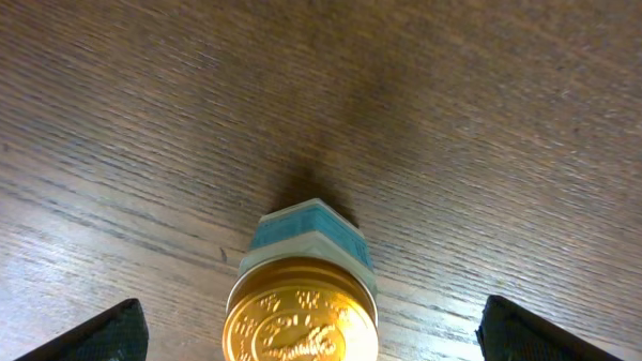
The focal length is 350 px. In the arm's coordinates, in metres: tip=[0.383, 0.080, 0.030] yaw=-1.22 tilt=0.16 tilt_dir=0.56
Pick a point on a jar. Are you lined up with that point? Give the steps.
Jar: pixel (301, 320)
Going straight down, the gripper lands at: (313, 316)
Offset right in the image ≈ -0.003 m
Offset up in the image ≈ 0.007 m
Image right, in the arm's axes = (cos(yaw), sin(yaw)) = (cos(-1.22), sin(-1.22)) = (0.344, -0.939)
Image up, in the arm's axes = (-sin(yaw), cos(yaw)) = (0.939, 0.344)
Move = offset right × image right + offset up × image up = -0.003 × (0.344, -0.939) + 0.007 × (0.939, 0.344) = (0.006, 0.005) m
Goal = tip + move = (0.383, 0.080) + (0.006, 0.005) = (0.389, 0.085) m
Distance to move = √(0.006² + 0.005²) = 0.008 m
Lined up (within 0.02 m)? 0.008 < 0.02, so yes
